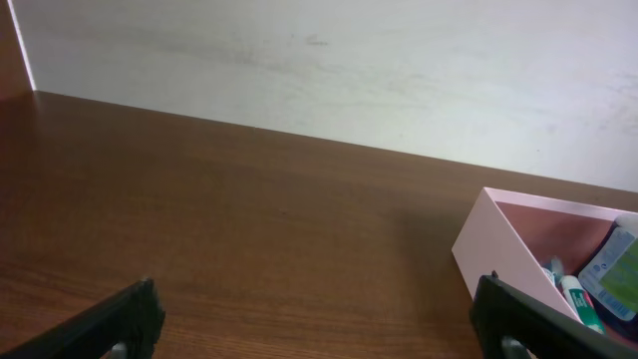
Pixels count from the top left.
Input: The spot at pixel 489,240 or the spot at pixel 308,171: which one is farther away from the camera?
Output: Probably the spot at pixel 308,171.
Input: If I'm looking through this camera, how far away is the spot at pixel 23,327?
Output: 237 millimeters, roughly.
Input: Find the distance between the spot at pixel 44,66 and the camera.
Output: Depth: 578 millimeters.
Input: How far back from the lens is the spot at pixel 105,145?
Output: I'd say 475 millimeters.
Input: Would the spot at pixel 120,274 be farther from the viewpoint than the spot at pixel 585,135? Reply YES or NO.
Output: NO
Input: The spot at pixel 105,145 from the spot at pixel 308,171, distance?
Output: Straight line: 304 millimeters.
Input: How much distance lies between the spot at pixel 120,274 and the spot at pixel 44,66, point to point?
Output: Around 518 millimeters, point to point.
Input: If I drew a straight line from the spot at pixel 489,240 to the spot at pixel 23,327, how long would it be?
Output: Just about 398 millimeters.
